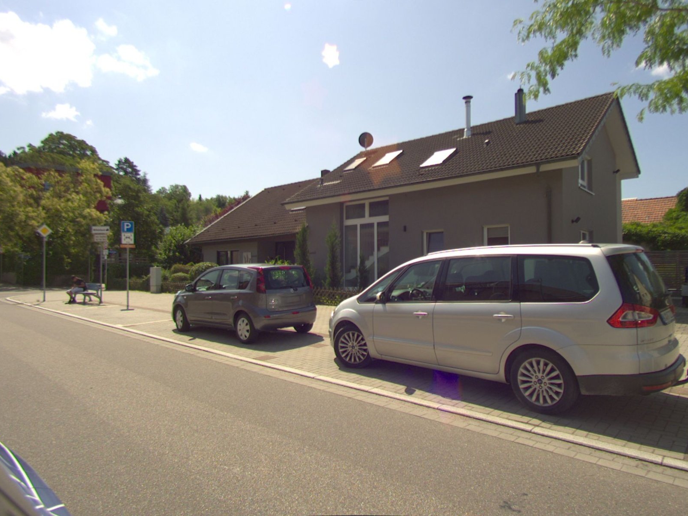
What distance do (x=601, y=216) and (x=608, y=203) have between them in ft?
4.79

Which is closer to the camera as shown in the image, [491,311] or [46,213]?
[491,311]

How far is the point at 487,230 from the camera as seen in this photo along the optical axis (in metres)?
15.4

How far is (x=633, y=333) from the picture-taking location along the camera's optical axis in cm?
375

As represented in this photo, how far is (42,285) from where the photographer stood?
1344 inches

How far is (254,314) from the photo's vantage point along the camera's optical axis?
8.19 meters

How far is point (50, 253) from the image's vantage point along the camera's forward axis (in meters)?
35.4

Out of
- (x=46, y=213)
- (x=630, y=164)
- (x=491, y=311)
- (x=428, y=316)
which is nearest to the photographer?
(x=491, y=311)

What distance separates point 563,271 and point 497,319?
32.4 inches

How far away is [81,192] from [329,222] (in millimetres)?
30401

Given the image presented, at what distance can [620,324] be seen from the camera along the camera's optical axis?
3.81 meters

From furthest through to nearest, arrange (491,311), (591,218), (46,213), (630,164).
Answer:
(46,213)
(630,164)
(591,218)
(491,311)

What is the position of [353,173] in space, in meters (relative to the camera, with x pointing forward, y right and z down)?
(22.37, 0.52, -4.30)

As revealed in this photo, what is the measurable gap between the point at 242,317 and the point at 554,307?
6024 mm

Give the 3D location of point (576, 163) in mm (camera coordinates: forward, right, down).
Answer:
(12577, 6967, -2760)

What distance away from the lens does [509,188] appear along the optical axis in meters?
14.7

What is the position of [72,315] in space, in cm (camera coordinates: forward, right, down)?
(1486, -915, 188)

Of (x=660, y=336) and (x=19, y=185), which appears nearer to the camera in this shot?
(x=660, y=336)

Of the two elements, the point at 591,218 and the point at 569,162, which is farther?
the point at 591,218

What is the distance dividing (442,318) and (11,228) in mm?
35867

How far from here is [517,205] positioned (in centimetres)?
1448

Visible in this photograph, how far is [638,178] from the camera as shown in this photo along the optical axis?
21.1 m

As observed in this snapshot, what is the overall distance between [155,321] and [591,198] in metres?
16.1
